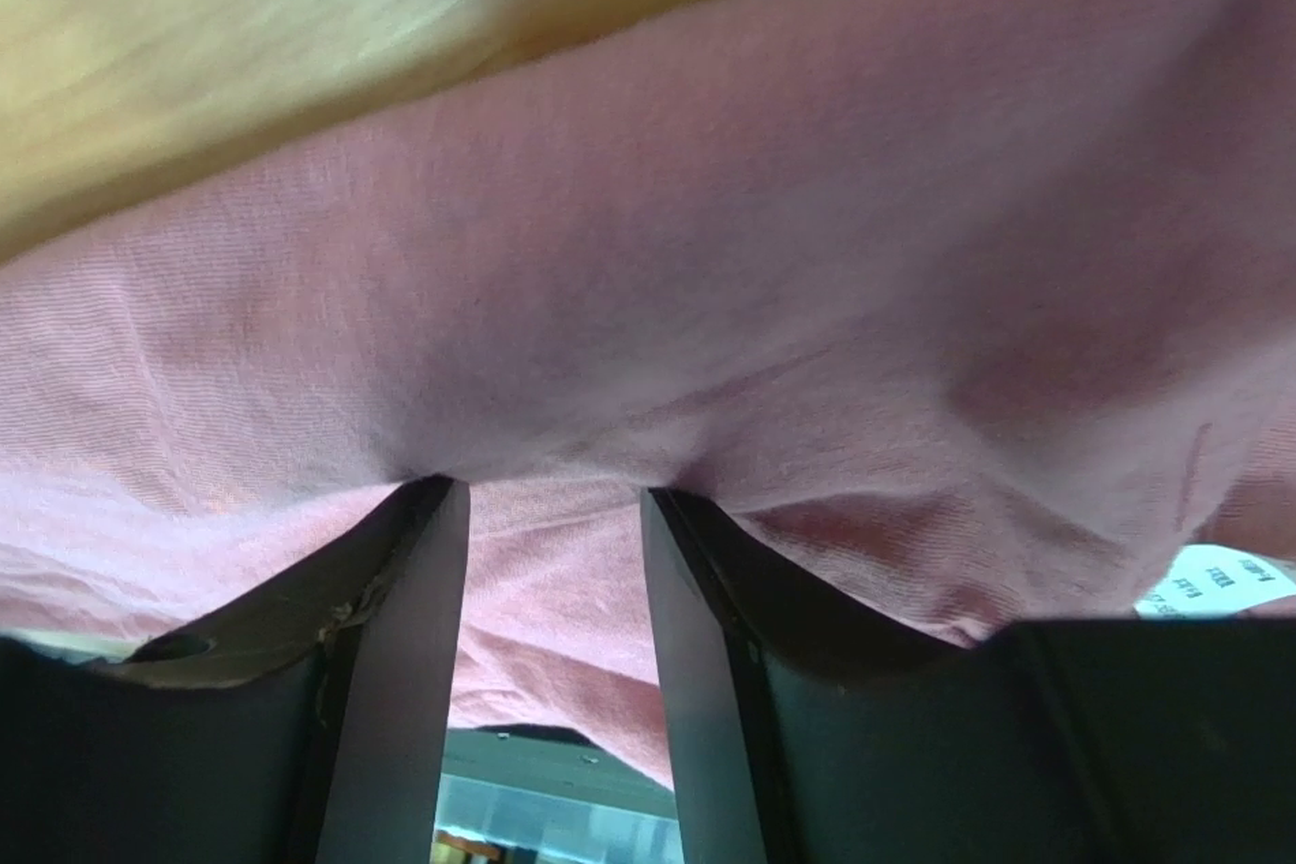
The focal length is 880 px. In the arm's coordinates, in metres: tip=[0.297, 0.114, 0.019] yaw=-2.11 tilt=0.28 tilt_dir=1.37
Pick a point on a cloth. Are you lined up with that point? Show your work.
Cloth: at (926, 254)
Going straight down, the gripper lands at: (551, 471)
Error right in the picture ≈ 0.042 m
Error up in the picture ≈ 0.061 m
Picture right, in the arm's axes = (cos(yaw), sin(yaw)) = (cos(-2.11), sin(-2.11)) = (-0.513, -0.858)
Picture up, in the arm's axes = (-sin(yaw), cos(yaw)) = (0.858, -0.513)
Move = error right * picture right + error up * picture up = 0.042 * (-0.513, -0.858) + 0.061 * (0.858, -0.513) = (0.031, -0.067) m
Goal = tip + move = (0.297, 0.114) + (0.031, -0.067) = (0.328, 0.047) m
Distance to move = sqrt(0.031^2 + (-0.067)^2) = 0.074 m
Lined up (within 0.02 m)? 0.074 >= 0.02, so no
